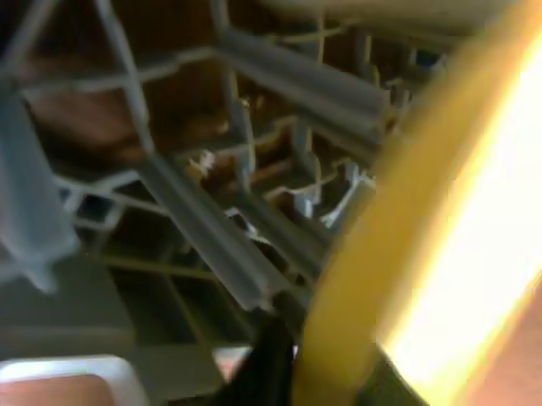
The spot at (347, 58) sits 19 centimeters from the camera.
From the viewpoint of this photo, the spot at (28, 365) is 11 centimeters away.
Along the optical axis, the spot at (166, 287) is offset behind the spot at (111, 186) by 4 centimeters.
The depth at the spot at (531, 320) is 94 centimeters.
The estimated depth of the spot at (337, 194) from the camera is 23 centimeters.
The depth of the spot at (366, 58) is 19 centimeters.
The estimated distance from the spot at (366, 58) to the spot at (111, 186) is 14 centimeters.
A straight line from the spot at (28, 365) to the spot at (347, 58) would be 18 centimeters long.
